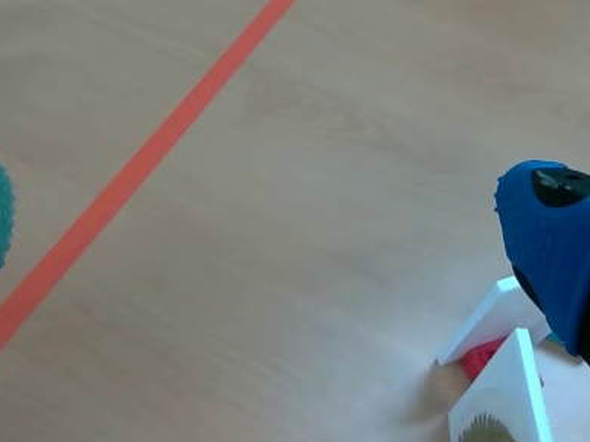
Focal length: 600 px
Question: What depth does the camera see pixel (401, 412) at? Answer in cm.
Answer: Pixel (401, 412) sits about 35.3cm away.

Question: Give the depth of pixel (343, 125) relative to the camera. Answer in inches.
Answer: 18.6in, roughly.

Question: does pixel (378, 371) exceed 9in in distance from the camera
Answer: Yes.

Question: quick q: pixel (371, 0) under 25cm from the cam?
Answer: No.

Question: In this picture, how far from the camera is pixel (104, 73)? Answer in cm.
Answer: Close to 49.1cm.

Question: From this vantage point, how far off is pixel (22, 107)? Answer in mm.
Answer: That's 467mm.

